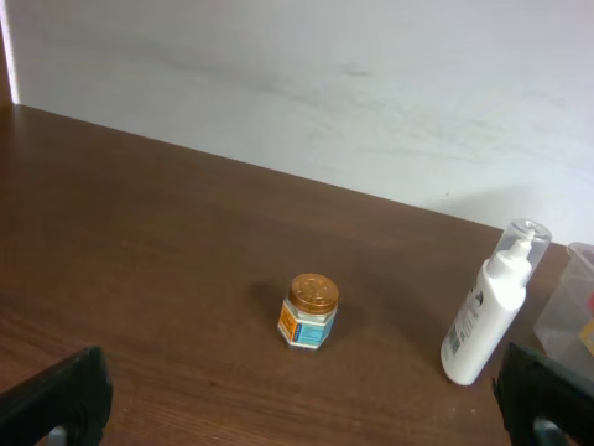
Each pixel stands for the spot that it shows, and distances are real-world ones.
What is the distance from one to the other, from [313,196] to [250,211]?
0.12 m

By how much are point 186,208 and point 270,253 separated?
0.13 metres

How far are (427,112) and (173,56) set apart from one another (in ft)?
1.25

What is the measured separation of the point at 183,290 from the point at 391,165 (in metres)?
0.38

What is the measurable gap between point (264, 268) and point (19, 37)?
56.1 centimetres

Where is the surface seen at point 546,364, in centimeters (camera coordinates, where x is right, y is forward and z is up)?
(5.0, 7.8, -2.8)

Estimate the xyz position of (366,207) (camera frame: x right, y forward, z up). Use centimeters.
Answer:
(10.4, 59.2, 2.3)

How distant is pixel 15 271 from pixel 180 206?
0.612ft

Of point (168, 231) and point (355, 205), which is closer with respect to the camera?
point (168, 231)

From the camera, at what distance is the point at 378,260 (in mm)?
472

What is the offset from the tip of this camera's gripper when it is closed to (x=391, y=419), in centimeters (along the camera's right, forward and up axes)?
(6.7, 19.3, -10.9)

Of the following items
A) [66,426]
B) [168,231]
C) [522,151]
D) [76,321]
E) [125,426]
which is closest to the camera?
[66,426]

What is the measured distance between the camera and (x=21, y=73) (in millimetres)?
658

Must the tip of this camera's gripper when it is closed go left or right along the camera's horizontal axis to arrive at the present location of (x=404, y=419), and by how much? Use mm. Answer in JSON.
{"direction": "right", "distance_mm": 76}

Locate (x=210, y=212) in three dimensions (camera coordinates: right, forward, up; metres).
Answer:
(-0.105, 0.496, 0.013)

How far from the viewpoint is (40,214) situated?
0.43 meters

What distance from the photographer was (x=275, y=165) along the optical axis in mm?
645

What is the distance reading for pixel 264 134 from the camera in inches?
24.59

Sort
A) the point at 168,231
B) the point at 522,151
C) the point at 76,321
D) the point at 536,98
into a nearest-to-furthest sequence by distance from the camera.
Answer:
the point at 76,321 < the point at 168,231 < the point at 536,98 < the point at 522,151

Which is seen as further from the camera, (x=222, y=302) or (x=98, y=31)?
(x=98, y=31)

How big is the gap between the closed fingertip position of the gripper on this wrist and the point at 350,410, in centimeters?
22.2

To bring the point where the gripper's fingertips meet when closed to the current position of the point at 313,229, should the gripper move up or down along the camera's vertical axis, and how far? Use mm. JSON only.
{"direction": "up", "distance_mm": 25}

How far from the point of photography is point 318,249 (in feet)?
1.54

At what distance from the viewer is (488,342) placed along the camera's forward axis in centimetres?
30.3

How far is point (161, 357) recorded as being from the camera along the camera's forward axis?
30.0cm

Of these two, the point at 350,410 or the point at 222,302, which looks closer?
the point at 350,410

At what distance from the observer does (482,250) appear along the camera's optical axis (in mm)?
545
